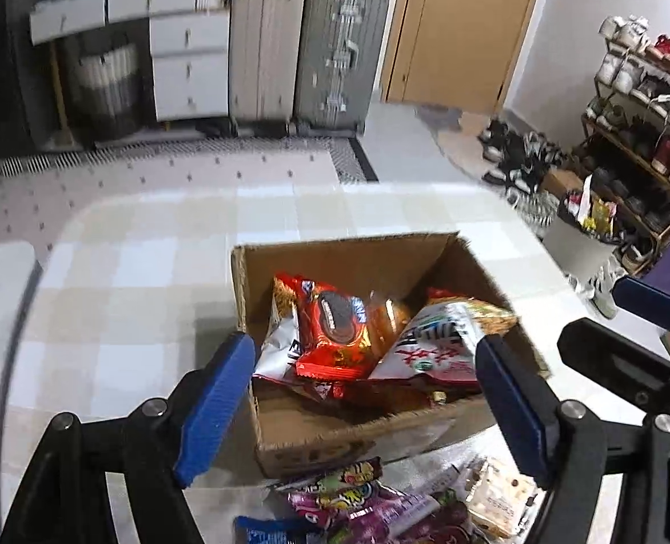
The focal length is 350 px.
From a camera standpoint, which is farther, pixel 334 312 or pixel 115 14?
pixel 115 14

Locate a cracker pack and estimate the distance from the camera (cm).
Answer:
(495, 496), 24.7 cm

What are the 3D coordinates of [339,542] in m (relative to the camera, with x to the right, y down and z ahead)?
(-0.002, 0.201, 0.204)

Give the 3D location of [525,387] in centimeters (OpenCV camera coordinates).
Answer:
(5.1, 3.2, 8.2)

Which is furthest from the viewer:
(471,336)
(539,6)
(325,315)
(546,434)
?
(539,6)

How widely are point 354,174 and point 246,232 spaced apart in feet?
4.284

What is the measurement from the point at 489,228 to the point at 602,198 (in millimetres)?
1456

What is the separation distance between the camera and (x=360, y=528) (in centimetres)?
21.0

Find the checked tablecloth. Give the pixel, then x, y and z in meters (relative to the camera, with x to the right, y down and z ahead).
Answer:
(146,285), at (-0.239, 0.021, 0.401)

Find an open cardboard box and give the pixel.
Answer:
(352, 256)

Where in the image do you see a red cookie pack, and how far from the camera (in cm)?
(335, 325), 29.0 cm

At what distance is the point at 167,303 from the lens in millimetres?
390

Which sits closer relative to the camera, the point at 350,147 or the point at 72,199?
the point at 72,199

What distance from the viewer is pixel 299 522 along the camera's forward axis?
23.6cm

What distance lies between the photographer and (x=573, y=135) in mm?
1920

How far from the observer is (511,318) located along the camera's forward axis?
0.858 feet

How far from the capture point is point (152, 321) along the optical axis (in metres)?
0.369

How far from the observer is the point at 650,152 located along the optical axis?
45.03 inches

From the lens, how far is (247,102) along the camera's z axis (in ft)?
5.417

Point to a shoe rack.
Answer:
[661,125]

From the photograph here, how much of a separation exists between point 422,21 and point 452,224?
2148 mm

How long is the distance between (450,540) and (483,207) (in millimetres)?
573
